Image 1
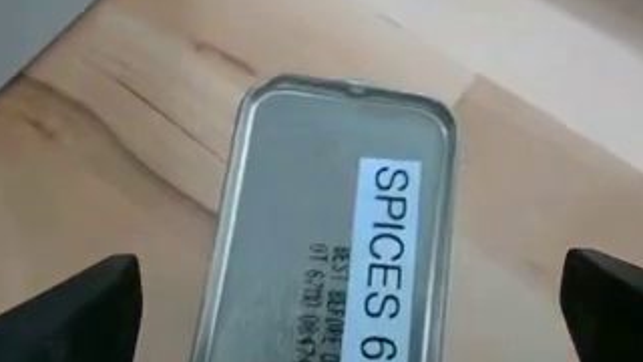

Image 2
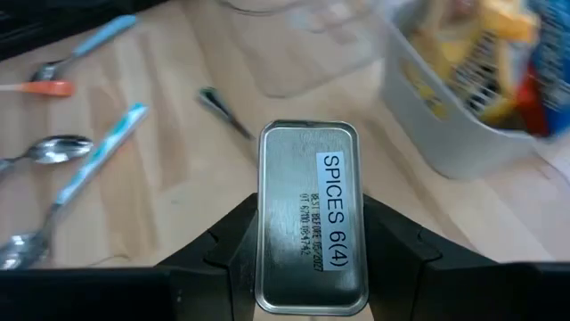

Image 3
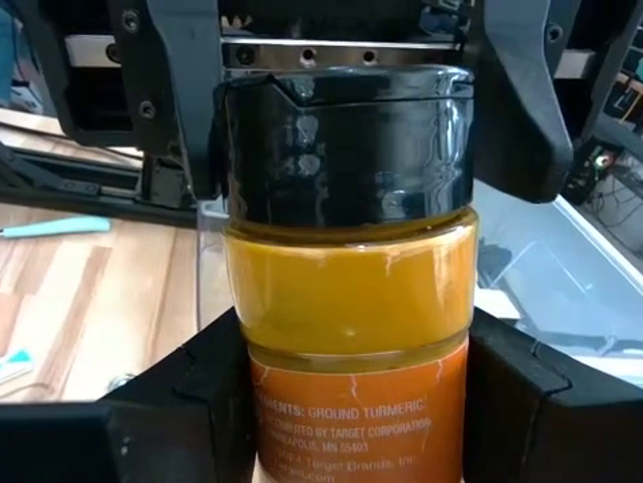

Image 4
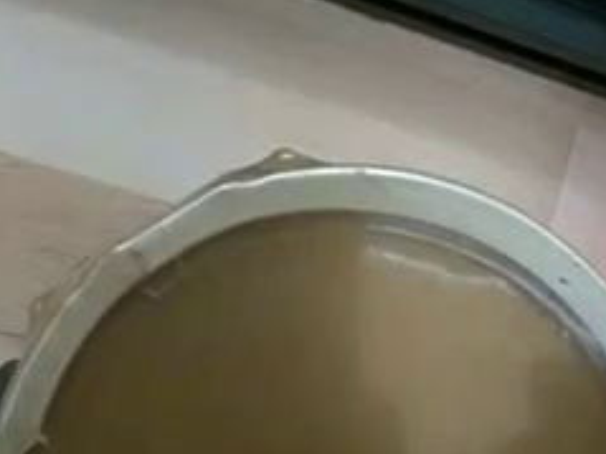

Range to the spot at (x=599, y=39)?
18.1 cm
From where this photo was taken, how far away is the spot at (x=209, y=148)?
17.5 cm
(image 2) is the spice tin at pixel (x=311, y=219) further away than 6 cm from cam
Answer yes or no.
yes
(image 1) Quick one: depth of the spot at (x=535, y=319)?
16.8 cm
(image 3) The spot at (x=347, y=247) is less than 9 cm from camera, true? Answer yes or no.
yes
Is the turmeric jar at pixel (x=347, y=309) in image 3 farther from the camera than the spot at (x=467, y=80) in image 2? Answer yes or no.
no
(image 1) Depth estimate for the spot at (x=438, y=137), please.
9.7 cm
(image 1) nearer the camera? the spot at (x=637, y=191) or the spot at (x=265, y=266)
the spot at (x=265, y=266)
